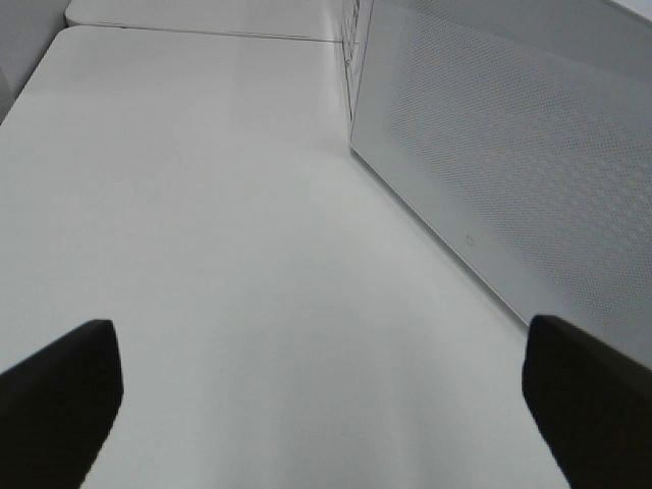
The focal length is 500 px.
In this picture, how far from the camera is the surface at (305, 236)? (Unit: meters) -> 0.450m
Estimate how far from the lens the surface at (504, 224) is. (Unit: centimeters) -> 37.8cm
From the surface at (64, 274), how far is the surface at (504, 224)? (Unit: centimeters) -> 34.6cm
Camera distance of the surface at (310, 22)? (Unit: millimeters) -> 702mm
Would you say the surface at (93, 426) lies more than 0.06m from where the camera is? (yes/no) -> yes
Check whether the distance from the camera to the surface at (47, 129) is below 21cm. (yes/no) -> no
